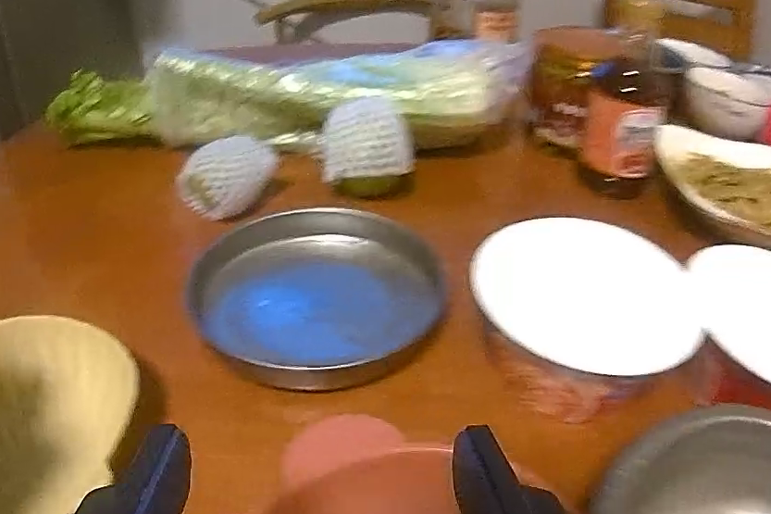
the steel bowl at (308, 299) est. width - 14 centimetres
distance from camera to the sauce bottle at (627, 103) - 35 centimetres
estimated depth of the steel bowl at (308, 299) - 32 centimetres
